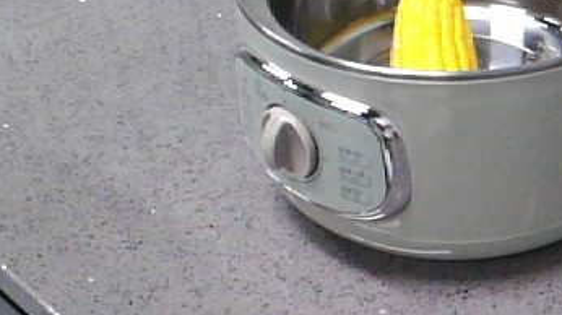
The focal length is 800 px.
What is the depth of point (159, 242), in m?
0.477
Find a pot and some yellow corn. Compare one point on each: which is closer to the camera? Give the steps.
Pot: pixel (491, 161), depth ~ 37.5 cm
Yellow corn: pixel (432, 39), depth ~ 45.0 cm
Comparison: 37.5 < 45.0
Closer: pot
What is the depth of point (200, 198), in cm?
50.4
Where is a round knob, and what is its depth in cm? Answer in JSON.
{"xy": [288, 145], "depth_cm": 40.3}
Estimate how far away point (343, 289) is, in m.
0.441
